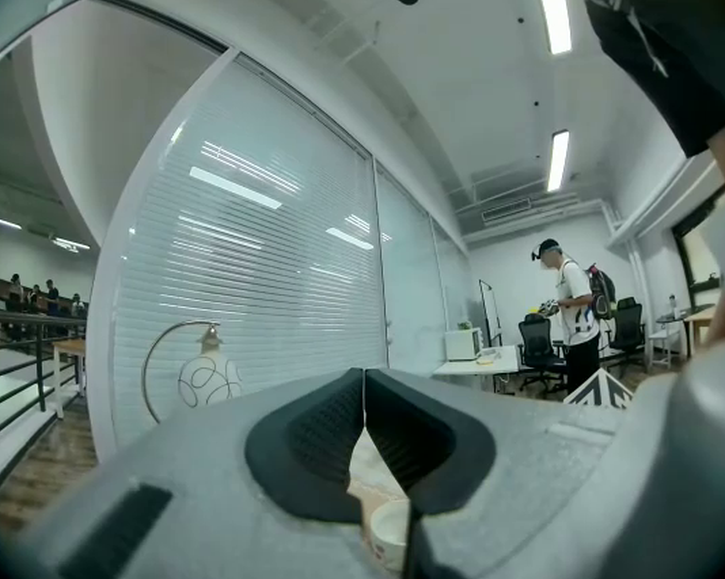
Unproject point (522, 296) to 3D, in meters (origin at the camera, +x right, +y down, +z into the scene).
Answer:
(2.722, 0.157, 2.993)

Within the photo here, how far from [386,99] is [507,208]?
258.8cm

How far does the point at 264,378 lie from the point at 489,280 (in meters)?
3.805

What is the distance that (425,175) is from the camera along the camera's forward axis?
7.170ft

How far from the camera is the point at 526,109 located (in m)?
1.426

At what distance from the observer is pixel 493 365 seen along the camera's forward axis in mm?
1317

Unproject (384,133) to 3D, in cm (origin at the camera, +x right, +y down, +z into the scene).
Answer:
(19.5, -136.0, 149.5)

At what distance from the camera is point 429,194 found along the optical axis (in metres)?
2.163

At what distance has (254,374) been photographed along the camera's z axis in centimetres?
52.7

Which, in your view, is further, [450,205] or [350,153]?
[450,205]

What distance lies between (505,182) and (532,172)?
0.476 meters

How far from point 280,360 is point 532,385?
3.571 metres

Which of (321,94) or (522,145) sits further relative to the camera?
(522,145)

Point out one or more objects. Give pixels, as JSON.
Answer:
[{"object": "person", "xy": [566, 322]}, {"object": "cup", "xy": [388, 536]}]

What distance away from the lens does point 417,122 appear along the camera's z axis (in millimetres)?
1852

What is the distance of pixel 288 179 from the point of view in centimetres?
72.1

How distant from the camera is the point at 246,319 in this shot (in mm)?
540

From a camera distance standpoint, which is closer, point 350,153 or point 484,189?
point 350,153
